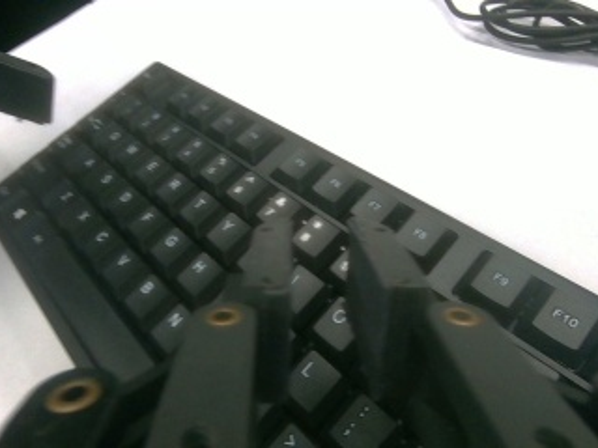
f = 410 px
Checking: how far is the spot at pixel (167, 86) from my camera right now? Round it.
9 in

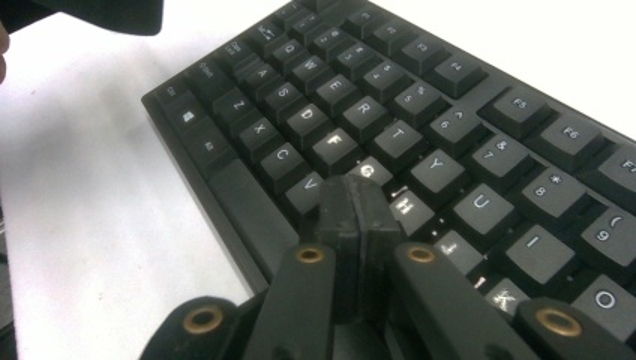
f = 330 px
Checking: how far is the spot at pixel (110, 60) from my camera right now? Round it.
9 in

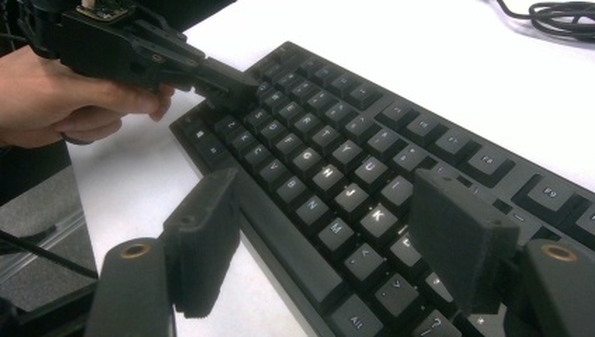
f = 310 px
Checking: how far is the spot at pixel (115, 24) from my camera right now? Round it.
7 in

